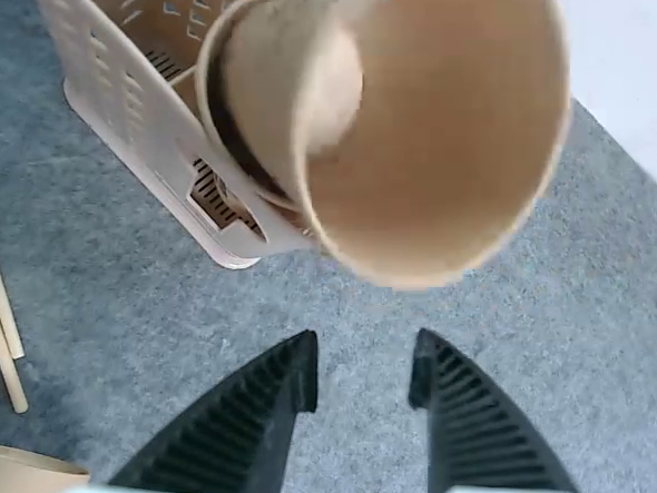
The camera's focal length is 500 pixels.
Seen from the camera, the point at [43, 326] lies at a depth of 10.4 in.
The point at [402, 307] lies at roughly 13.3 in from the camera.
The distance from the camera to the point at [587, 412] comes out to 15.2 in.
The vector from the point at [459, 407] to the point at [403, 361] has a length of 9.5 in.
In the comparison between the point at [459, 407] and the point at [403, 361], the closer to the camera is the point at [459, 407].
From where the picture was taken, the point at [99, 92] is about 8.8 in away.
